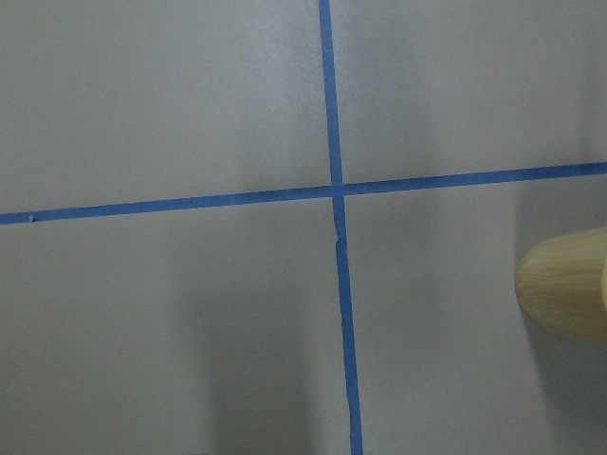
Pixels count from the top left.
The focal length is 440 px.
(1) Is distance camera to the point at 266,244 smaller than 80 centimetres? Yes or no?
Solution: Yes
